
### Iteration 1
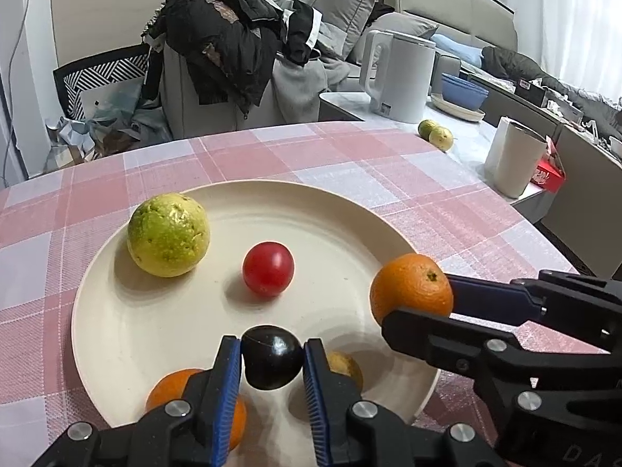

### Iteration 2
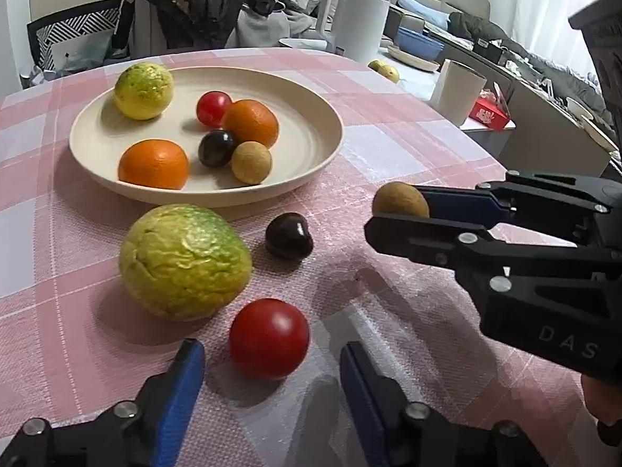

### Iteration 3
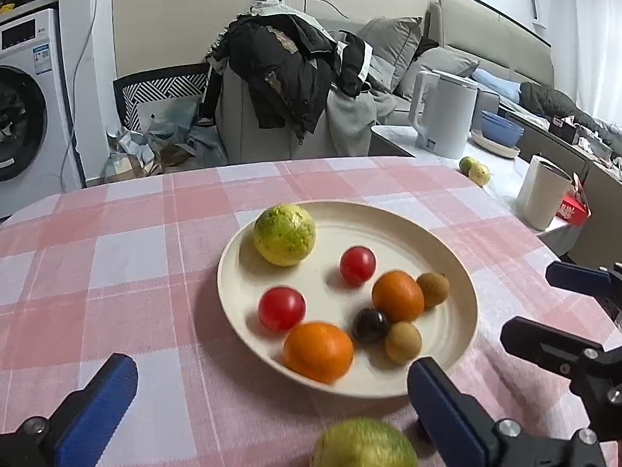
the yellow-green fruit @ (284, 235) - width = 5.0cm
